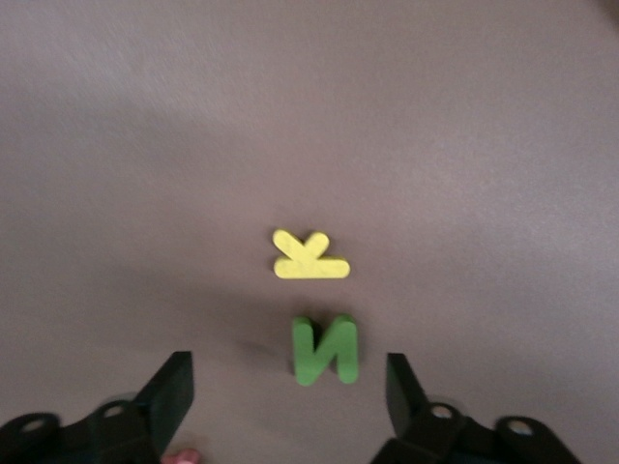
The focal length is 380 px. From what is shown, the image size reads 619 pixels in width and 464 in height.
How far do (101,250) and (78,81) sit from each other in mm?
75

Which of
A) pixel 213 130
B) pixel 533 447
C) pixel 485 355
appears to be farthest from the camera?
pixel 485 355

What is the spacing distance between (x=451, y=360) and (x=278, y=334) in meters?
0.087

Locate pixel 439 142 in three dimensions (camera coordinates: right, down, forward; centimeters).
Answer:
(5.7, -4.2, 16.8)

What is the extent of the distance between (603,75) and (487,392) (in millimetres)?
158

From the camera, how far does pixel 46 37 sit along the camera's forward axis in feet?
0.516

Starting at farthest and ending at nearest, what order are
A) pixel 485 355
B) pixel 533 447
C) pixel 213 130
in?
pixel 485 355 → pixel 213 130 → pixel 533 447

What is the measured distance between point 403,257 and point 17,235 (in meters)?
0.179

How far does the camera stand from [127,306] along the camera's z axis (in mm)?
178

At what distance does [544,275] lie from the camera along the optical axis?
0.591 feet

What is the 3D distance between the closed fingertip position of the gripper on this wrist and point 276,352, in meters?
0.022

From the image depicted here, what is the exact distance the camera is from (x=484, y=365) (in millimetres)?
188

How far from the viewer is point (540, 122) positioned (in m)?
0.168

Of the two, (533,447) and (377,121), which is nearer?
(533,447)

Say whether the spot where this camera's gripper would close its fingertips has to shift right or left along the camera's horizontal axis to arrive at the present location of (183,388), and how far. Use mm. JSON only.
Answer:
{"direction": "left", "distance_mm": 39}

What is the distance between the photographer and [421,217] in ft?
0.570

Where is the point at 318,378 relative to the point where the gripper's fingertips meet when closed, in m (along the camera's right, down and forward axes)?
(0.013, 0.009, 0.022)

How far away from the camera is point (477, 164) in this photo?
6.71 inches

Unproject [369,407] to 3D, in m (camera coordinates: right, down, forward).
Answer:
(0.029, 0.087, 0.190)

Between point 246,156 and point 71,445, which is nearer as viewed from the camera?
point 71,445

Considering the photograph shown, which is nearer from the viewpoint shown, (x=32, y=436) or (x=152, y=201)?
(x=32, y=436)

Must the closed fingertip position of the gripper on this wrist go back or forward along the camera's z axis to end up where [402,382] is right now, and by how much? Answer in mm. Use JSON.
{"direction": "back", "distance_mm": 37}

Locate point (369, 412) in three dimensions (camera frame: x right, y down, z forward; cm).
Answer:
(2.9, 9.0, 19.1)

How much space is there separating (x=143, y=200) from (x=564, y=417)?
0.237m

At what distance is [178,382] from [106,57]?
0.138 meters

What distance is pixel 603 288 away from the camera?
182mm

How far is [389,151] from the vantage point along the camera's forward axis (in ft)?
0.553
